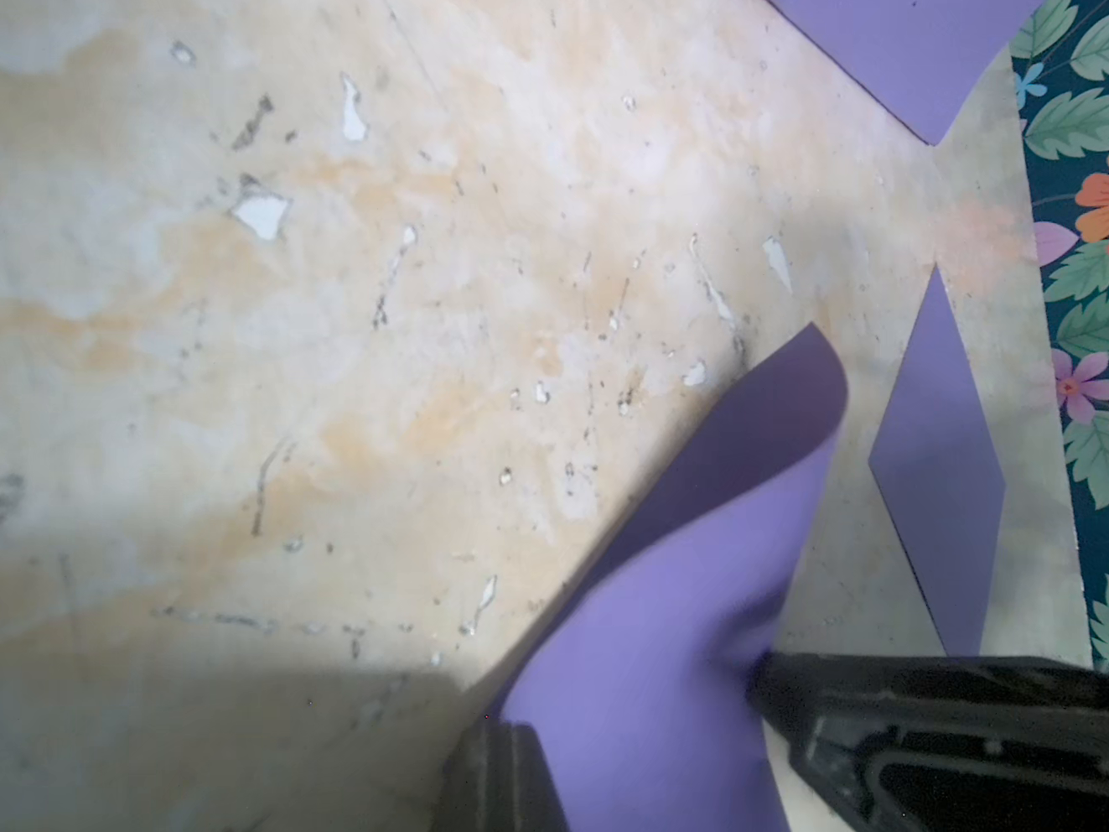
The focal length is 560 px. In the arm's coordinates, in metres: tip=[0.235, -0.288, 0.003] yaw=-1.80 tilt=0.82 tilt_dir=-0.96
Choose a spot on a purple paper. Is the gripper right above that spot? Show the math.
Purple paper: pixel (914, 2)
Where the gripper would land: (499, 746)
Offset right in the image ≈ 0.201 m
Offset up in the image ≈ 0.230 m
Image right, in the arm's axes = (cos(yaw), sin(yaw)) = (cos(-1.80), sin(-1.80)) = (-0.227, -0.974)
Image up, in the arm's axes = (-sin(yaw), cos(yaw)) = (0.974, -0.227)
Move = offset right × image right + offset up × image up = 0.201 × (-0.227, -0.974) + 0.230 × (0.974, -0.227) = (0.178, -0.248) m
Target = tip + move = (0.235, -0.288) + (0.178, -0.248) = (0.413, -0.536) m
Length of the move = √(0.178² + (-0.248)²) = 0.305 m
Lined up (within 0.02 m)? 0.305 ≥ 0.02, so no
